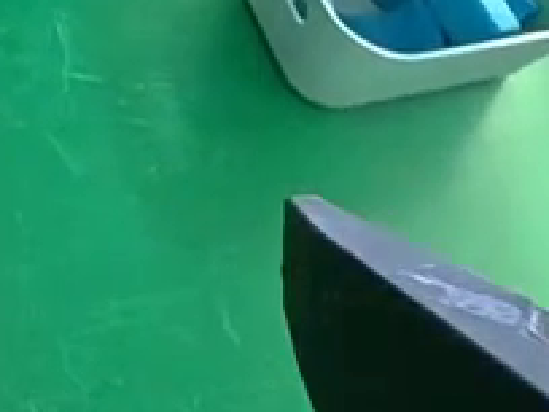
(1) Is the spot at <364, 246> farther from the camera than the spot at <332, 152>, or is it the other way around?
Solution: spot at <332, 152>
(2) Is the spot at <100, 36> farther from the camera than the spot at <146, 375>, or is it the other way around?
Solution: spot at <100, 36>
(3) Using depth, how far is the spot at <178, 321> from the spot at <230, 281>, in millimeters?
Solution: 28
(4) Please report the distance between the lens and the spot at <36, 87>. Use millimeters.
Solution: 351
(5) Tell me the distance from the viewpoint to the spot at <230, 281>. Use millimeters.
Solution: 353
